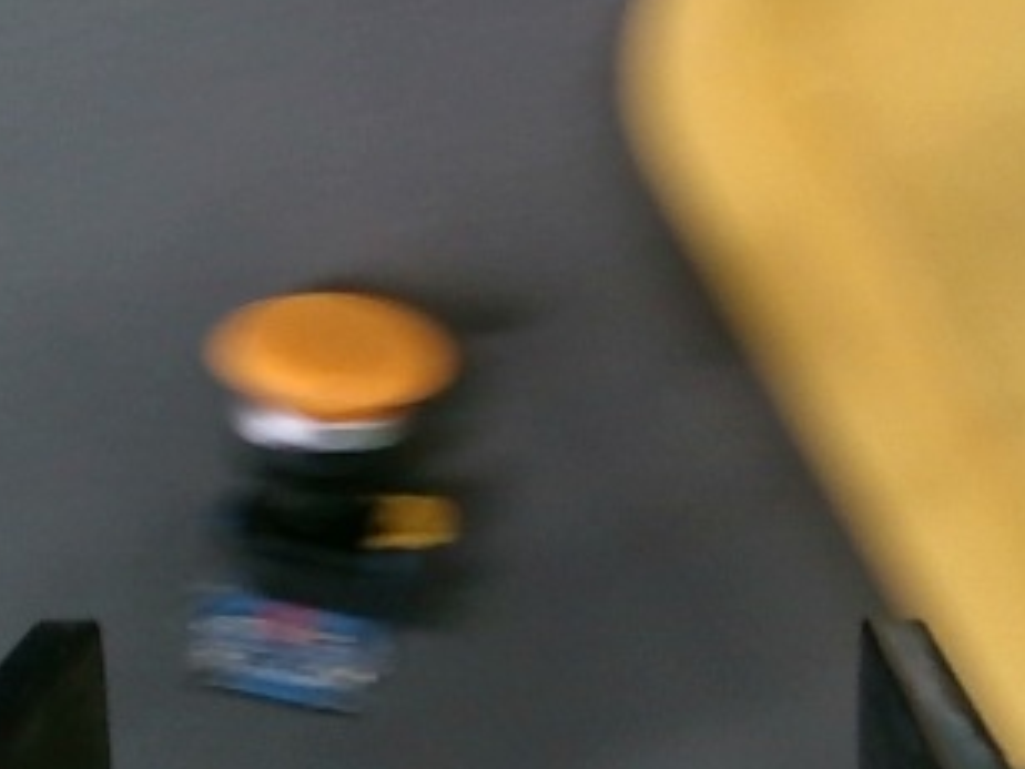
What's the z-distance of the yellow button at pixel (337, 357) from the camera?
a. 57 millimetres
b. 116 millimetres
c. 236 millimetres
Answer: c.
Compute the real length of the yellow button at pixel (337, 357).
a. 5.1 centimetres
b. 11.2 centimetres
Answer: a.
